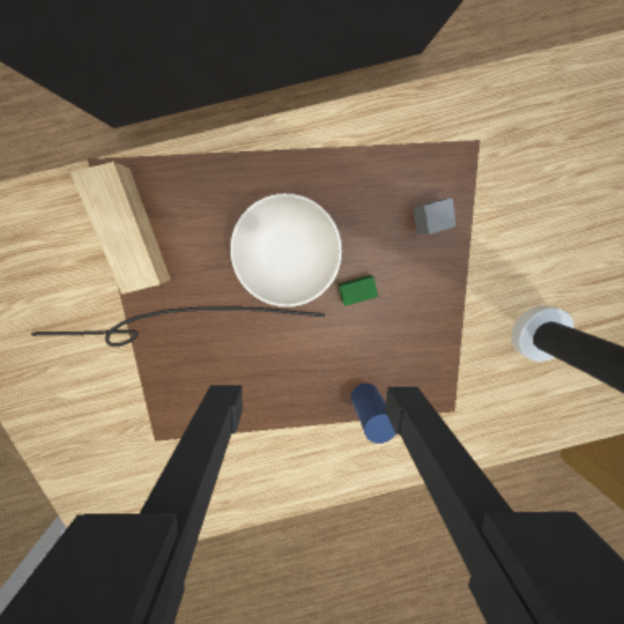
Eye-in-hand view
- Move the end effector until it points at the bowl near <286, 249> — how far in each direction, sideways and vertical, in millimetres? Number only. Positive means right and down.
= -23, -52
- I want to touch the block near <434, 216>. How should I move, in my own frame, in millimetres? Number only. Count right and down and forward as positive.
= 172, -95, 275
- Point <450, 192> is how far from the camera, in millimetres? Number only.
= 417
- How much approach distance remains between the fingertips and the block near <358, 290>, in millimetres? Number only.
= 288
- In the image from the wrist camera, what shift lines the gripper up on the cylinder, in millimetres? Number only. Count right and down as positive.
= 96, 168
